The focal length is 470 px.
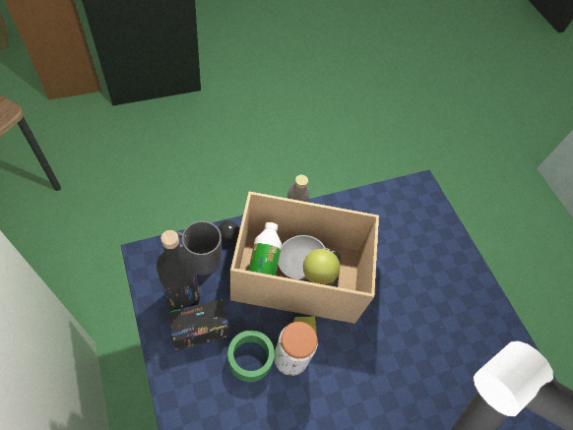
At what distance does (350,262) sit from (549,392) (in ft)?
2.21

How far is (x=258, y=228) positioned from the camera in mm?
1194

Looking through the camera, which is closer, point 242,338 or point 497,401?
point 497,401

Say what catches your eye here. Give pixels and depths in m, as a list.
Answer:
- bowl (296, 255): 1.121 m
- bottle (177, 274): 0.909 m
- mug (202, 243): 1.173 m
- box (198, 324): 1.003 m

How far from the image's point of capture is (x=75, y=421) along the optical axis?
1.15m

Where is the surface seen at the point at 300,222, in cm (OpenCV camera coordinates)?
(3.4, 2.0, 113.9)

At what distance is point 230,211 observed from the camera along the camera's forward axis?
6.579 feet

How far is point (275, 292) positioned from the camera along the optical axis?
1.03m

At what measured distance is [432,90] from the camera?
2528 millimetres

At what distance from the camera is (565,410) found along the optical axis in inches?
21.18

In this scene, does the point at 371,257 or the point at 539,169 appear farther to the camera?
the point at 539,169

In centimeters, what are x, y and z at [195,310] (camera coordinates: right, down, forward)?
(-19.8, 20.8, 101.8)

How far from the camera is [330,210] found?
3.521 ft

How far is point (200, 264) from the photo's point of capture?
108.2 centimetres

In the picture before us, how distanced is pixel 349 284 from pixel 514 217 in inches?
52.35

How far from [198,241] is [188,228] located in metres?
0.09

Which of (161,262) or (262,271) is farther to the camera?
(262,271)

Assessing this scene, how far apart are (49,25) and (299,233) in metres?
1.48
